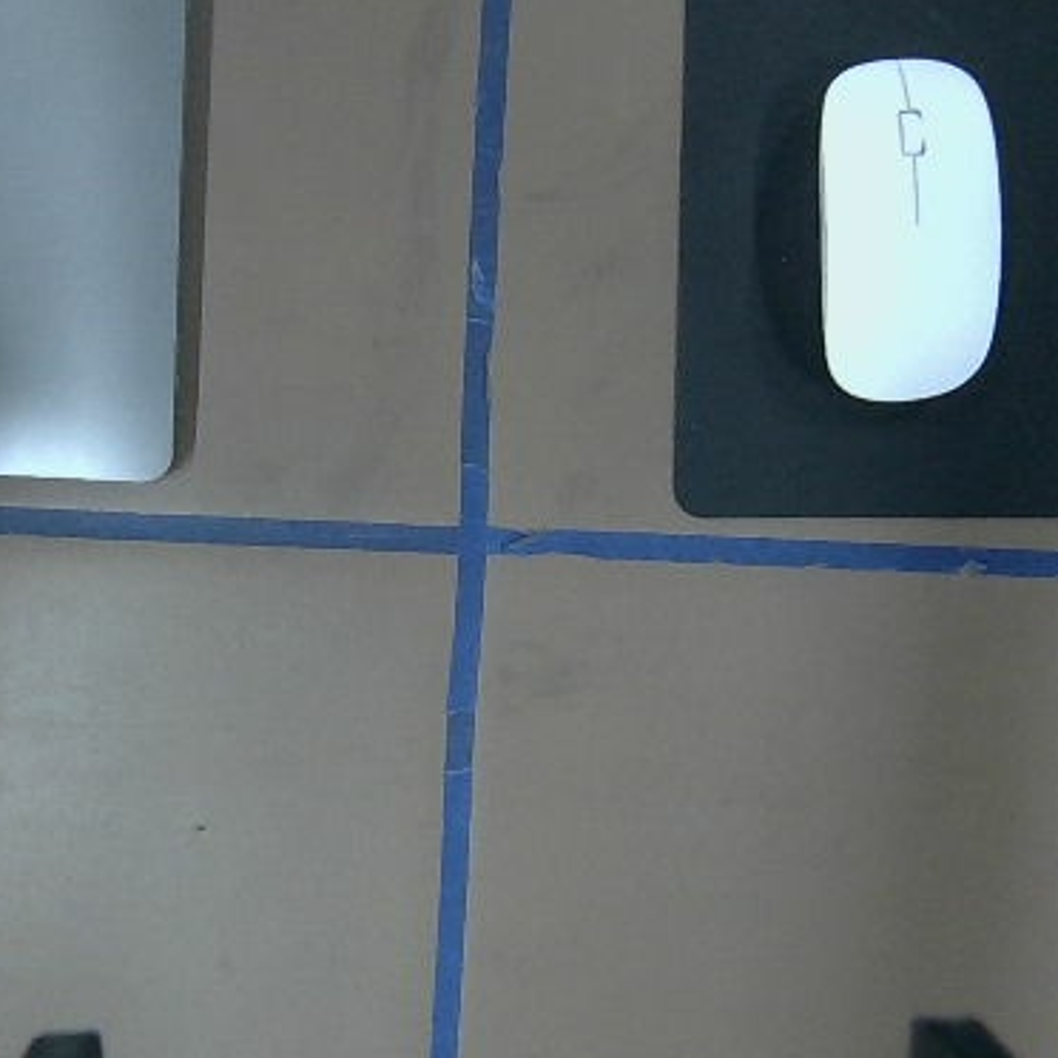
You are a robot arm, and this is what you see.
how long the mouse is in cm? Best guess, 11.2 centimetres.
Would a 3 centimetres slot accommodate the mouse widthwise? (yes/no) No
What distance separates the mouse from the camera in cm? Its depth is about 43.3 centimetres.
